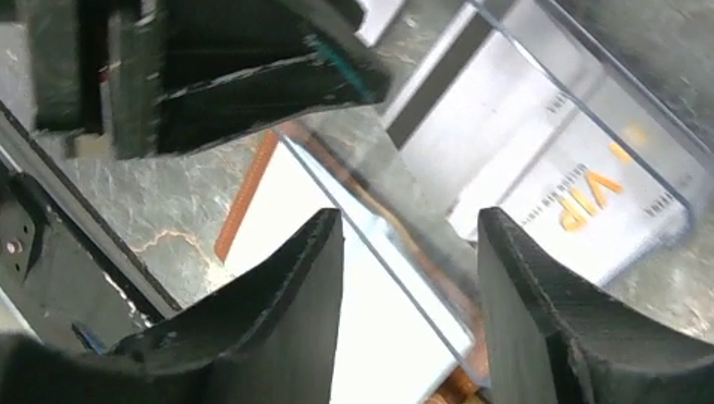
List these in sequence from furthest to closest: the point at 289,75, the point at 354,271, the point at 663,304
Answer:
the point at 354,271, the point at 663,304, the point at 289,75

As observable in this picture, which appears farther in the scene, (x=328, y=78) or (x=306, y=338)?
(x=328, y=78)

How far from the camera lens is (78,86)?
0.15 meters

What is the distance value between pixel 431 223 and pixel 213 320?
8.26 inches

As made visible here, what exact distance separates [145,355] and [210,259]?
330 mm

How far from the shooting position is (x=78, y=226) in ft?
1.60

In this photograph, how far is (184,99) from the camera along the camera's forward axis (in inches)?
7.07

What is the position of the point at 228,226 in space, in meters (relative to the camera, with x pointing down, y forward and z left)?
(0.013, 0.370, 0.070)

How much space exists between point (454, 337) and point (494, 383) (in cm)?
16.0

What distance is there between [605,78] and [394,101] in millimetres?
98

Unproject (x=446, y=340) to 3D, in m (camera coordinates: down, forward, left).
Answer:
(0.059, 0.282, -0.039)

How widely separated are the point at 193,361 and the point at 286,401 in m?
0.03

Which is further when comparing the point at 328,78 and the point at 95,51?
the point at 328,78

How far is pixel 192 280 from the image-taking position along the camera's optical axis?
41.1 centimetres

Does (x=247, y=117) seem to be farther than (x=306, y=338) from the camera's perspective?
Yes

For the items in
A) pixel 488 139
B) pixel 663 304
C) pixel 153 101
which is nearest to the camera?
pixel 153 101

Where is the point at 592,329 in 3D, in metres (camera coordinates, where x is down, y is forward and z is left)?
(0.016, 0.078, -0.029)

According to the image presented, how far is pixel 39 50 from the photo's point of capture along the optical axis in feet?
0.47

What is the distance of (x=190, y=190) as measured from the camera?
0.39m

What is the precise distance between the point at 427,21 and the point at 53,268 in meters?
0.37

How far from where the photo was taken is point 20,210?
1.645 feet

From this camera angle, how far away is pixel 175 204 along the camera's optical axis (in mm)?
401

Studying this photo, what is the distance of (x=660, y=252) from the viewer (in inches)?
9.03
